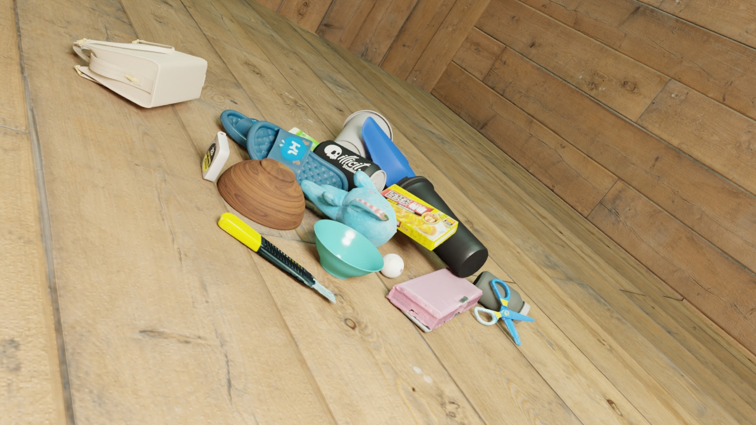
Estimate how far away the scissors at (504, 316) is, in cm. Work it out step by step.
Edges: (473, 313), (520, 342)
Physical size across the view ≈ 9.9 cm
Size in the image = √((520 - 473)² + (342 - 313)²) = 55 px
Focal length ≈ 540 px
Depth = focal length × physical size / size in the image = 540 × 9.9 / 55 = 97.2 cm
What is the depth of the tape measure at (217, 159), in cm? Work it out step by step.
Edges: (226, 134), (202, 178)
Physical size across the view ≈ 7.7 cm
Size in the image = √((226 - 202)² + (178 - 134)²) = 50 px
Depth = focal length × physical size / size in the image = 540 × 7.7 / 50 = 83.2 cm
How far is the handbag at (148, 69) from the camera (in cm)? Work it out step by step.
Edges: (72, 47), (206, 75)
Physical size across the view ≈ 24.1 cm
Size in the image = √((206 - 72)² + (75 - 47)²) = 137 px
Depth = focal length × physical size / size in the image = 540 × 24.1 / 137 = 95.0 cm
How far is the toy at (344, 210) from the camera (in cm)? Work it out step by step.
Edges: (305, 179), (376, 246)
Physical size across the view ≈ 16.8 cm
Size in the image = √((376 - 305)² + (246 - 179)²) = 98 px
Depth = focal length × physical size / size in the image = 540 × 16.8 / 98 = 92.6 cm
